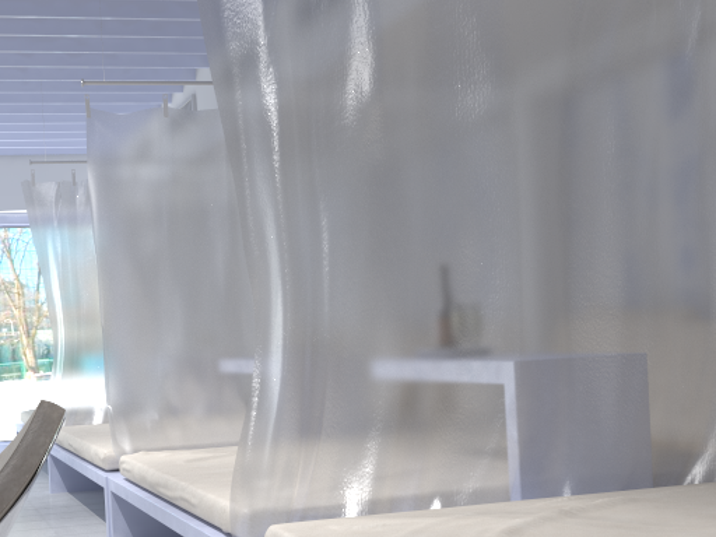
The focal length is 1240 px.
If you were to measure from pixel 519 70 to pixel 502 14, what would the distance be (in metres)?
0.15

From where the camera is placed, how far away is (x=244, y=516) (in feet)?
10.3

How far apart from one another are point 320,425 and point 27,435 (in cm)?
121

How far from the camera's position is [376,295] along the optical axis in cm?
324

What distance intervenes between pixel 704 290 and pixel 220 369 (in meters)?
2.35

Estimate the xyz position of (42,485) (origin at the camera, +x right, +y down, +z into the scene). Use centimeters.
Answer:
(-197, 136, 755)

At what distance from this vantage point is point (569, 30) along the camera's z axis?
11.6ft

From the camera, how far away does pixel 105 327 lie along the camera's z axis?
17.0 feet

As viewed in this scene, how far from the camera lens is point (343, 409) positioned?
10.5ft

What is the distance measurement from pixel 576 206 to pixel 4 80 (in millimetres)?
4705

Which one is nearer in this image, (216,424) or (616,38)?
(616,38)

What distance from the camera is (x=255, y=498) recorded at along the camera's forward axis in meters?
3.13

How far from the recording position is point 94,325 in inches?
290

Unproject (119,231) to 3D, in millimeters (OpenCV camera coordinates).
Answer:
(-1009, -159, 5210)

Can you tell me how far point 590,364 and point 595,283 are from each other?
224 millimetres

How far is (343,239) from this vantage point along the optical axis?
323 centimetres

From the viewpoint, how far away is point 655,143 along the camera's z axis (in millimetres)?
3546

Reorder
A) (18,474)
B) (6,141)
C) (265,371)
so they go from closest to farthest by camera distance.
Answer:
(18,474)
(265,371)
(6,141)

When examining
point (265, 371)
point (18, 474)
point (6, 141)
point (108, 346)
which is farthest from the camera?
point (6, 141)

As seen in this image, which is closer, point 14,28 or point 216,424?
point 216,424

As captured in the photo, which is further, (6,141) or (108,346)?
(6,141)

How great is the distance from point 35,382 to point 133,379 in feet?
22.2

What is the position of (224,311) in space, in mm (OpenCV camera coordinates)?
(-580, 185, 5364)
